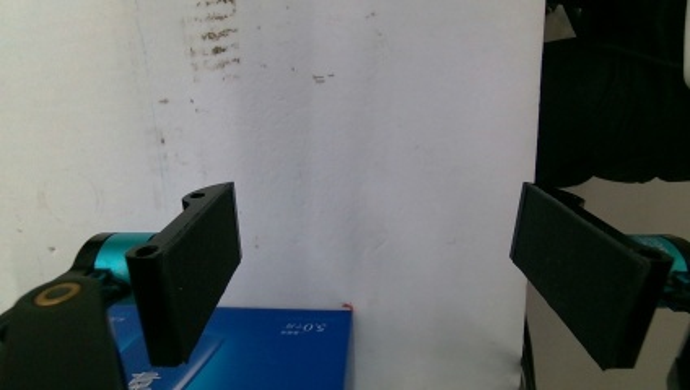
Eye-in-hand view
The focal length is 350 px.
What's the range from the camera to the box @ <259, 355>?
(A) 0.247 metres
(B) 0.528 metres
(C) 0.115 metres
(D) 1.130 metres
(A) 0.247 metres
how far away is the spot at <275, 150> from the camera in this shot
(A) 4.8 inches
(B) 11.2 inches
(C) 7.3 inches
(B) 11.2 inches
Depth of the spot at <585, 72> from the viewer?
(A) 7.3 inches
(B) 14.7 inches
(B) 14.7 inches
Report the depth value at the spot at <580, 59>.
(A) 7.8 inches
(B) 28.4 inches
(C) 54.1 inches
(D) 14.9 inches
(D) 14.9 inches
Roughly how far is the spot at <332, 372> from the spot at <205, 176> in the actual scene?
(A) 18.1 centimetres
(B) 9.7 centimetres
(A) 18.1 centimetres
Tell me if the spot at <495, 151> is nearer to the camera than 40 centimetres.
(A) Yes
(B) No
(A) Yes
